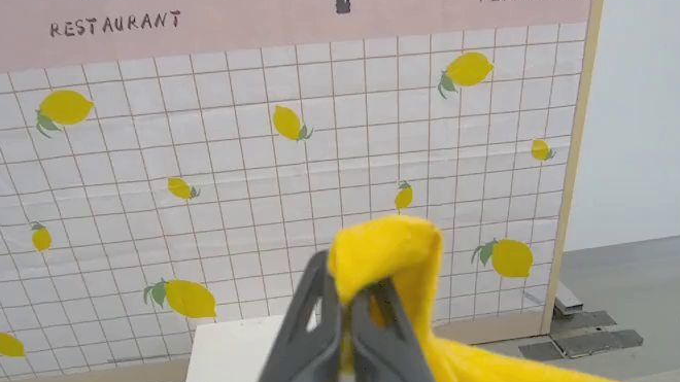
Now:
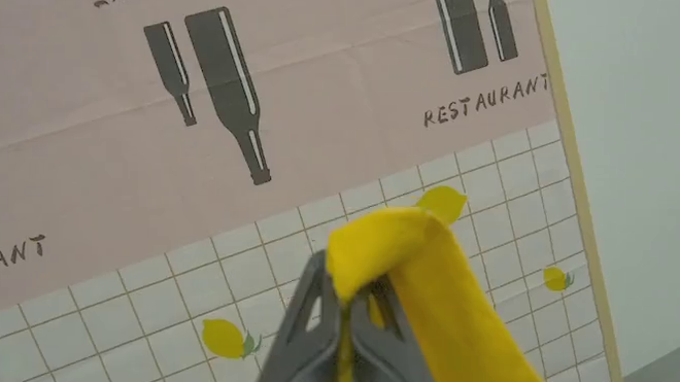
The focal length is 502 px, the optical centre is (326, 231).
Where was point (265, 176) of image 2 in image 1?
[346, 8]
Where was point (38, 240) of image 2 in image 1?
[175, 14]
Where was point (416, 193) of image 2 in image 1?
[455, 53]
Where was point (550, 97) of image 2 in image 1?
[588, 2]
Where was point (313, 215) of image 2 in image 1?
[373, 49]
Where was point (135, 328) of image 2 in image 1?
[228, 98]
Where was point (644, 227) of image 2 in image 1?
[640, 137]
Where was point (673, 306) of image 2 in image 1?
[637, 209]
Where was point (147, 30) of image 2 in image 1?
out of view
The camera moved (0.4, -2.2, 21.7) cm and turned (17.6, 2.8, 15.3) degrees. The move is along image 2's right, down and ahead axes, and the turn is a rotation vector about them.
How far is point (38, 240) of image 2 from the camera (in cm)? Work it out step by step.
Match in image 1: (175, 14)
Lens distortion: small
Without the rotation = (175, 14) rotated by (-17.6, -2.8, -15.3) degrees = (129, 223)
Disparity in x = 129 - 38 = 91 px
Pixels from centre = 129 - 326 = -197 px
Depth = (focal length * move right - pixels from centre * move ahead) / disparity = (502 * 0.4 - (-197) * 21.7) / 91 = (200.8 - (-4274.9)) / 91 = 4475.7 / 91 = 49.2 cm
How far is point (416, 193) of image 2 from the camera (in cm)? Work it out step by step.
Match in image 1: (455, 53)
Lens distortion: small
Without the rotation = (455, 53) rotated by (-17.6, -2.8, -15.3) degrees = (394, 191)
Disparity in x = 394 - 416 = -22 px
Pixels from centre = 394 - 326 = 68 px
Depth = (focal length * move right - pixels from centre * move ahead) / disparity = (502 * 0.4 - 68 * 21.7) / (-22) = (200.8 - 1475.6) / (-22) = -1274.8 / (-22) = 57.9 cm
